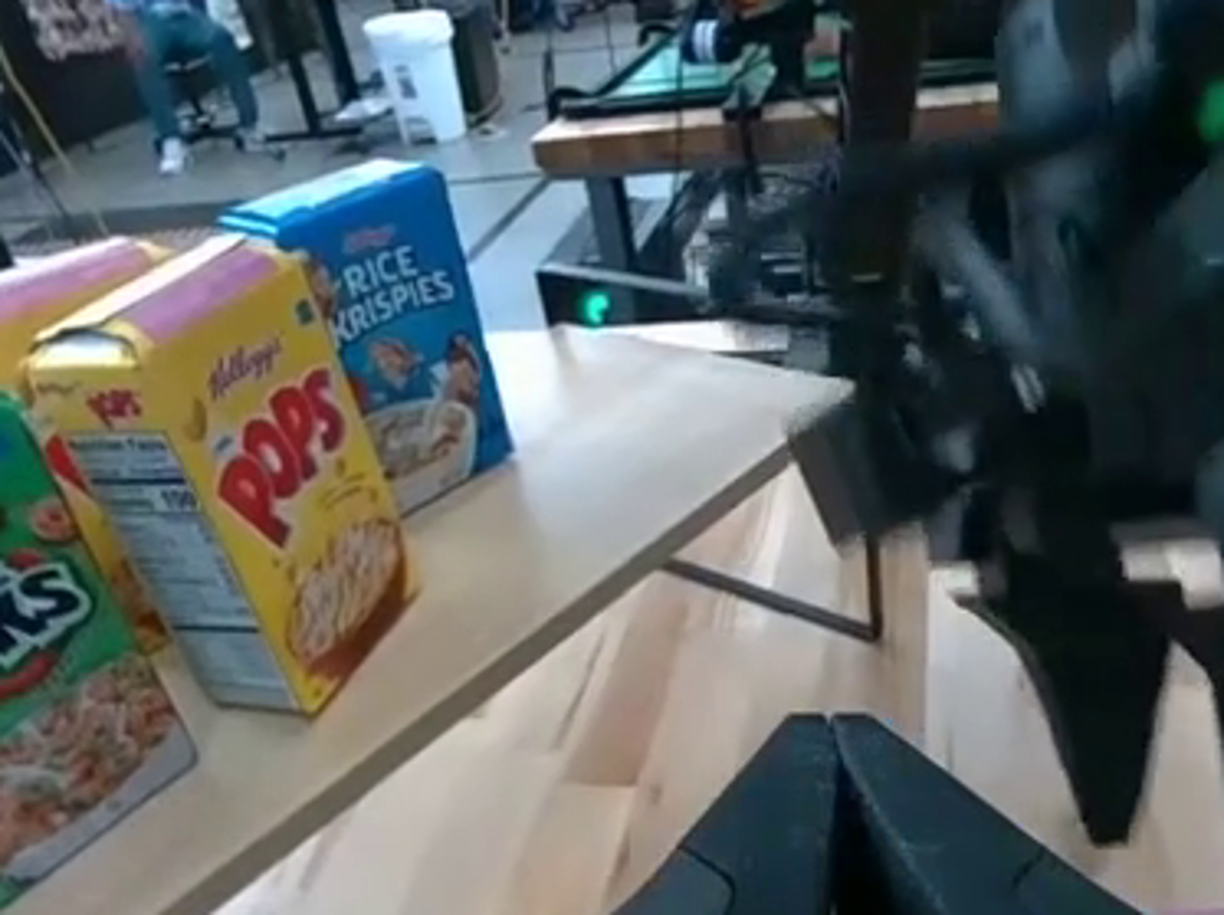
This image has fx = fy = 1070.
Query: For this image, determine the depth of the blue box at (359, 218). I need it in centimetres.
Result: around 37.5 centimetres
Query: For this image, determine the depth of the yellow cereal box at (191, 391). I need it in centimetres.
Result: around 28.0 centimetres
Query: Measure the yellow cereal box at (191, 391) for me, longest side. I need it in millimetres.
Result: around 130 millimetres
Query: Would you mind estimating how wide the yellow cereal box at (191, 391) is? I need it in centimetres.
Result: around 7.7 centimetres
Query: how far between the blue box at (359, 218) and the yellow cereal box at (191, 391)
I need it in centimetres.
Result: around 12.3 centimetres
